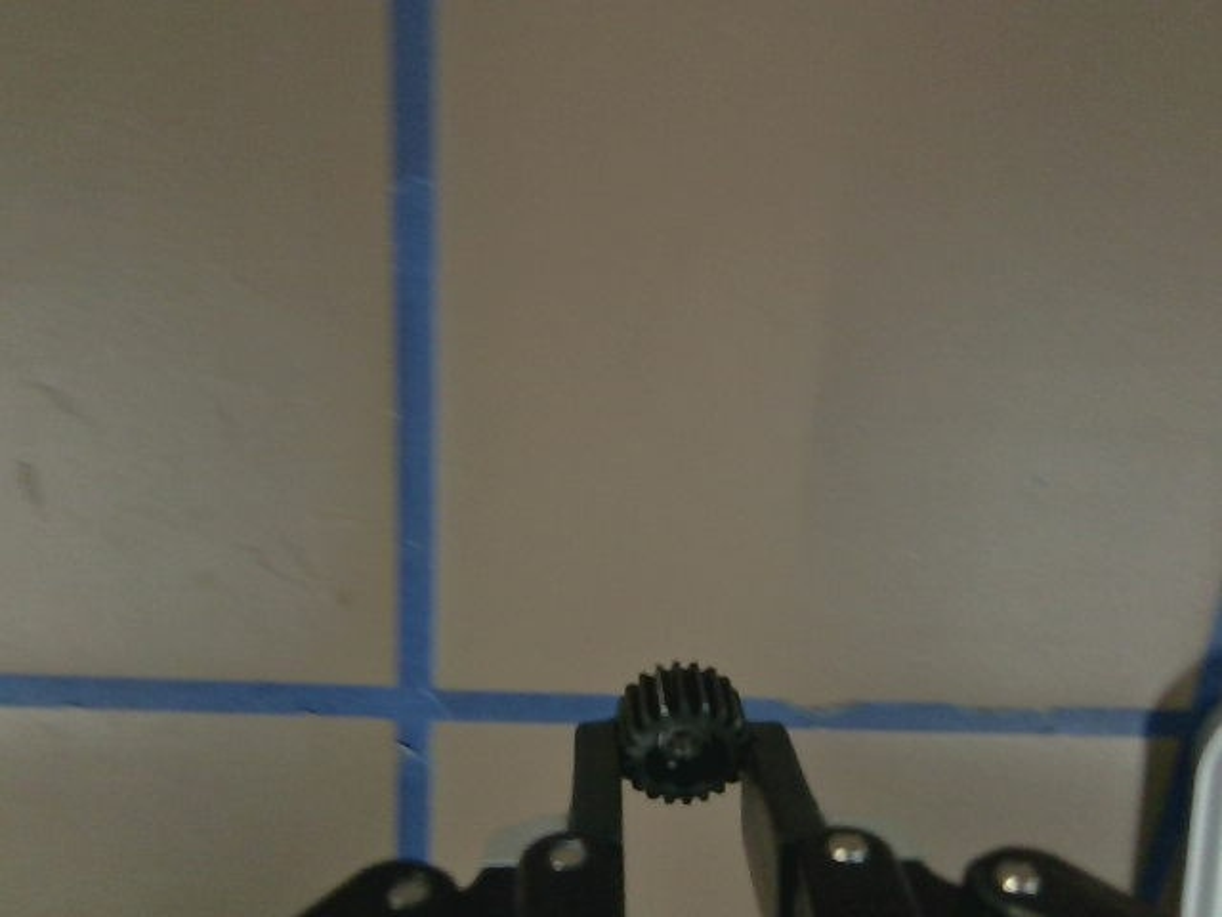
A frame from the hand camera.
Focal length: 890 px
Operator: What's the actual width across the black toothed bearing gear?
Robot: around 2.0 cm
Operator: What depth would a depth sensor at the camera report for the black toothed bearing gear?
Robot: around 13.7 cm
